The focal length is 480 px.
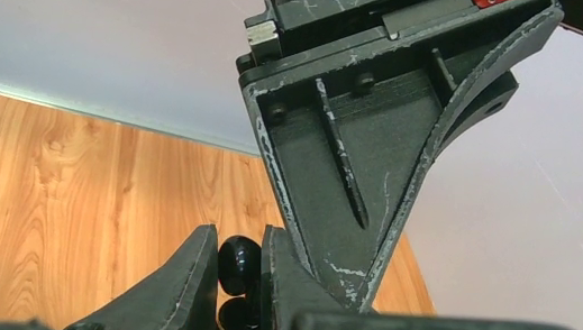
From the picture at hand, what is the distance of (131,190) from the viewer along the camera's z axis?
58.0cm

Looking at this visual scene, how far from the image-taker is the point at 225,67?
705mm

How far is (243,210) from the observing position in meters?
0.649

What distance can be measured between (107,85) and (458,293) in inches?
22.87

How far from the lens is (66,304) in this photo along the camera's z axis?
17.55 inches

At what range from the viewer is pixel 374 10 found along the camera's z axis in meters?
0.159

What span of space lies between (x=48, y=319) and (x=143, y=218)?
0.163m

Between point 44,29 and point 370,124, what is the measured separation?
0.595m

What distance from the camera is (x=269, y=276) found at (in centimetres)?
10.1

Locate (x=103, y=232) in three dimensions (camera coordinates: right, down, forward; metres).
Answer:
(-0.210, 0.076, 0.520)

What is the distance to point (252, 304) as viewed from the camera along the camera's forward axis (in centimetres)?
13.9

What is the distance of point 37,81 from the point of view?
26.06 inches

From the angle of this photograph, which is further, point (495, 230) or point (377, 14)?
point (495, 230)

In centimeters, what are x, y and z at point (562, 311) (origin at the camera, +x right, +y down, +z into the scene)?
(30.1, 16.4, 55.5)

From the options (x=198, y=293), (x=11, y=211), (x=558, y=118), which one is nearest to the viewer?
(x=198, y=293)

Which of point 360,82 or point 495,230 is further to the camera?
point 495,230

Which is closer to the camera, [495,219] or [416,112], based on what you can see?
[416,112]

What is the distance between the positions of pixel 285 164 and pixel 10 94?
2.056 ft

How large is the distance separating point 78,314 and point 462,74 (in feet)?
1.390

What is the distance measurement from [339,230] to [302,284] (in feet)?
0.185

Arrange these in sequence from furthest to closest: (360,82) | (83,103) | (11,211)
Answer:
(83,103), (11,211), (360,82)

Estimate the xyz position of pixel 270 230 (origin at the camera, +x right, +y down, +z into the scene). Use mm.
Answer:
(-6, 19, 139)

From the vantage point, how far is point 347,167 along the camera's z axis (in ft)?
0.500
